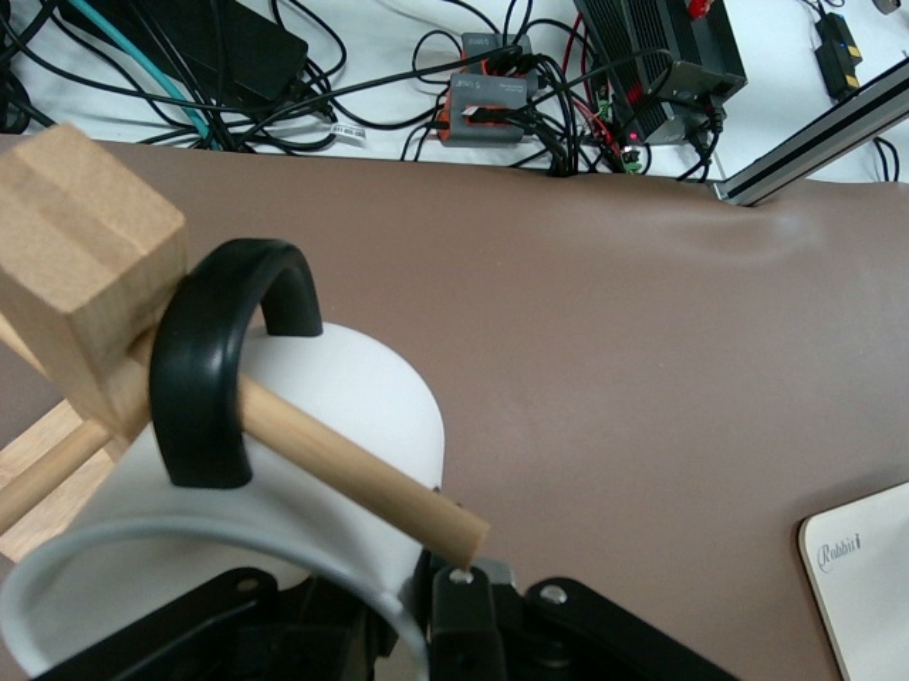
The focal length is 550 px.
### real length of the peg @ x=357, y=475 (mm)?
52 millimetres

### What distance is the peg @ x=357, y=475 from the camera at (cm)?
10.0 centimetres

